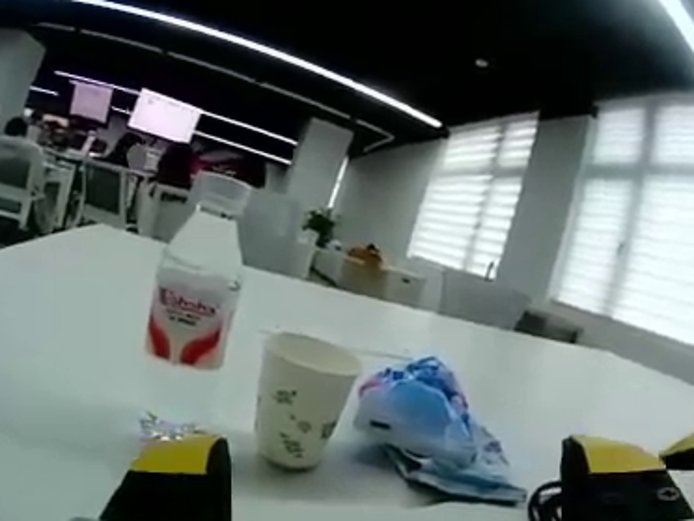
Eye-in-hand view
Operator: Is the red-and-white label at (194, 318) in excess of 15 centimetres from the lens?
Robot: Yep.
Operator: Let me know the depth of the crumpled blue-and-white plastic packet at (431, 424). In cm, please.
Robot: About 27.8 centimetres.
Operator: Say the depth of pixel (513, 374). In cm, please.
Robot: About 71.7 centimetres.
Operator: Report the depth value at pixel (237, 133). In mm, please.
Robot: About 5623 millimetres.
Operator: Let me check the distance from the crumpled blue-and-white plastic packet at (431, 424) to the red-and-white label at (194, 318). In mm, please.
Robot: About 187 millimetres.
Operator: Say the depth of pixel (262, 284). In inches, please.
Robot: About 36.7 inches.
